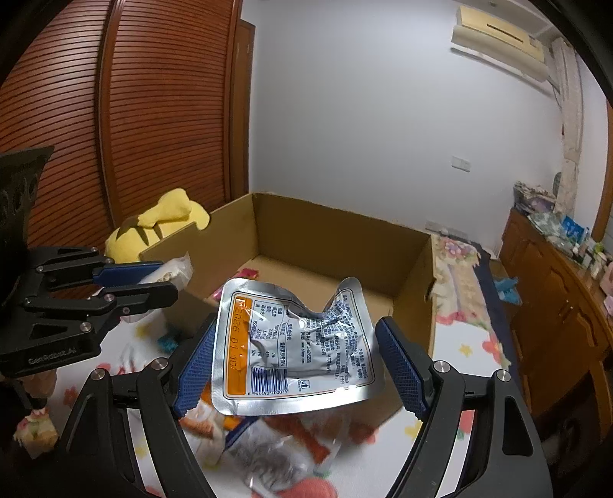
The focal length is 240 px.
Operator: camera to point (454, 254) distance pls
Robot: 1.028 m
Operator: Report the depth value at point (261, 146).
Robot: 2.031 m
Operator: Roughly how far is point (260, 231) from point (254, 176) in the actual scene?
Robot: 1.981 m
Operator: How far off is point (126, 117) from point (261, 146)?
Robot: 1.592 m
Operator: Point (126, 117): less than 0.3 m from camera?
Robot: No
Operator: Which has more distance from the camera: point (260, 231) or point (231, 156)?
Robot: Point (231, 156)
